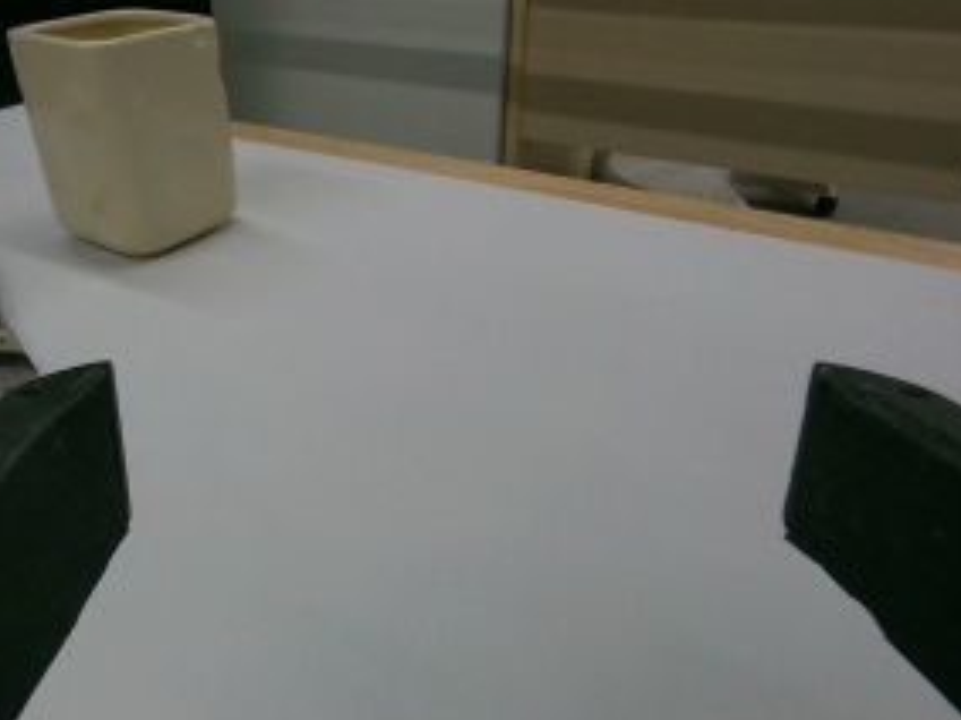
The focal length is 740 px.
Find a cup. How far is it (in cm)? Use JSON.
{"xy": [117, 66], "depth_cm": 32.9}
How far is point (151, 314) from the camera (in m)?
0.335
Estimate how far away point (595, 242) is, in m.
0.392
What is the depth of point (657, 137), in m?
1.443
